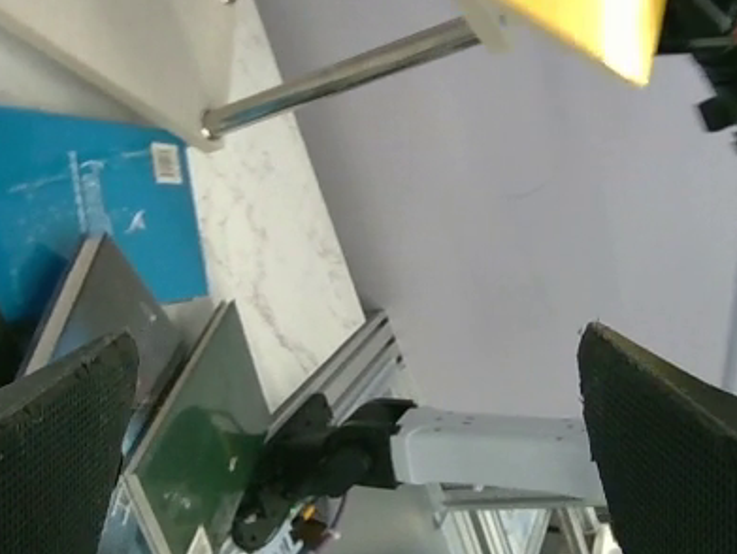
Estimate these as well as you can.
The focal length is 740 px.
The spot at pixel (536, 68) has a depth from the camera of eighty-two centimetres.
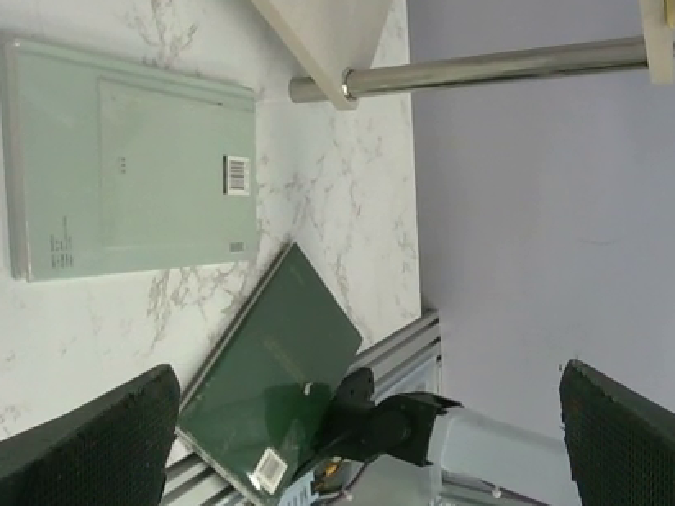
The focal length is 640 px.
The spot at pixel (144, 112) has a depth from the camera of forty-eight centimetres.
